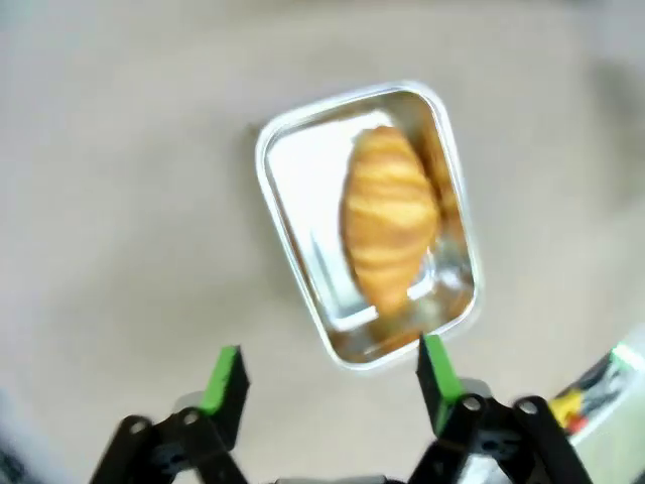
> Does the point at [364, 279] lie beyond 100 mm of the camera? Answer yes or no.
yes
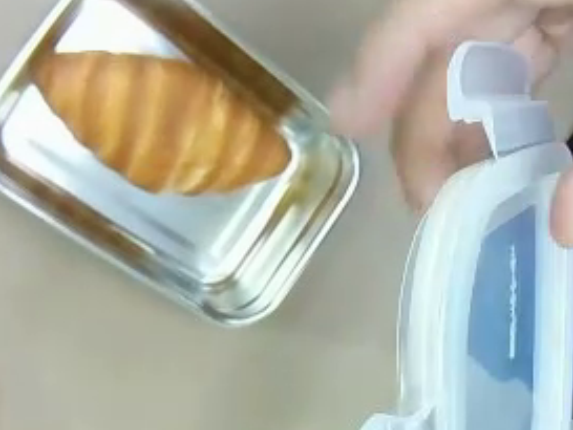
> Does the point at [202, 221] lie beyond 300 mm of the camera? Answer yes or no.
yes
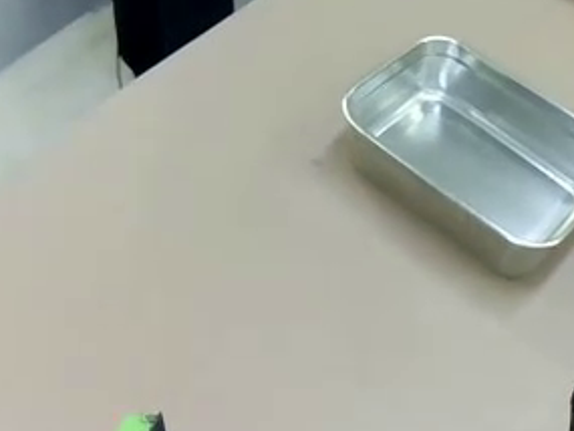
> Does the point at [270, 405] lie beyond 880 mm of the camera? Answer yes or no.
no
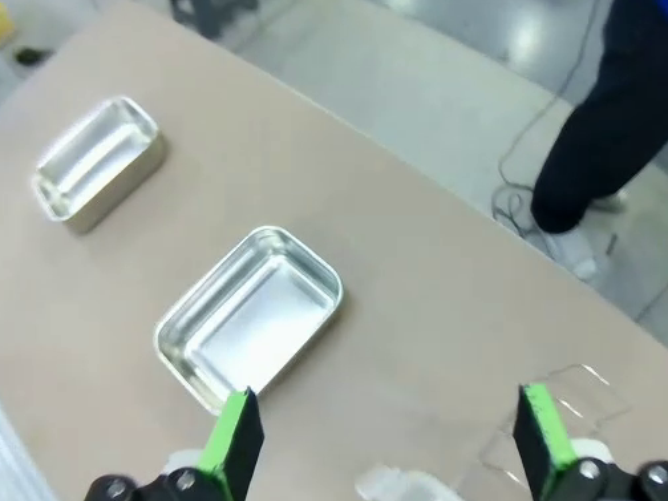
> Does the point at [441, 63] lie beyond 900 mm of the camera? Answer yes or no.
yes
